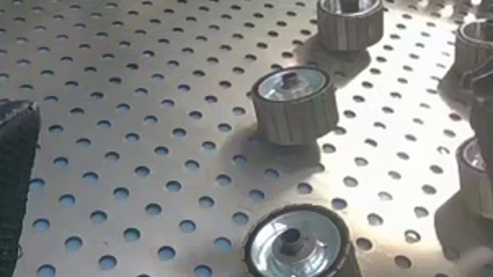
| width of the rollers in scene (centimetres) | 3.3 |
